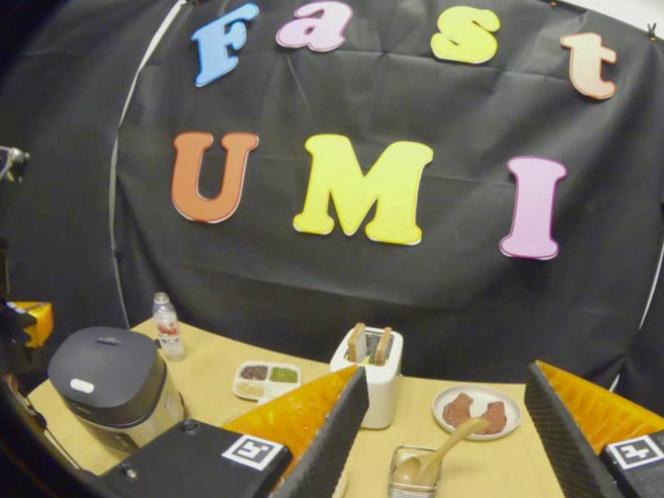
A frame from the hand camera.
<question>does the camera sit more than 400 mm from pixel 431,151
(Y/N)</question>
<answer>Y.</answer>
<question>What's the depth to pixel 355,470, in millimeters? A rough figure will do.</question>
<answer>455</answer>
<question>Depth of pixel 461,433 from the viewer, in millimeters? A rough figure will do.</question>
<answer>347</answer>
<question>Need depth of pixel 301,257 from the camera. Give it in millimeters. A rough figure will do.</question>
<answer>926</answer>
